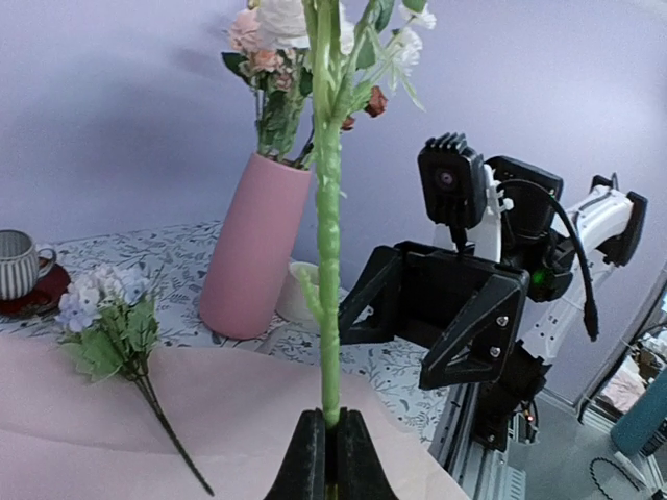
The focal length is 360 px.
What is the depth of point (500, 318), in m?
0.180
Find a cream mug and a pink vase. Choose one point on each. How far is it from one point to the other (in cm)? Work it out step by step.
Cream mug: at (22, 271), depth ~ 34.7 cm
Pink vase: at (246, 275), depth ~ 47.8 cm
Gap in the image plane ~ 29.3 cm
Depth gap = 47.8 - 34.7 = 13.1 cm
Distance = sqrt(gap in the image plane**2 + depth gap**2) = sqrt(29.3**2 + 13.1**2) = 32.1 cm
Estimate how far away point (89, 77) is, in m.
0.452
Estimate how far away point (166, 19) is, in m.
0.514
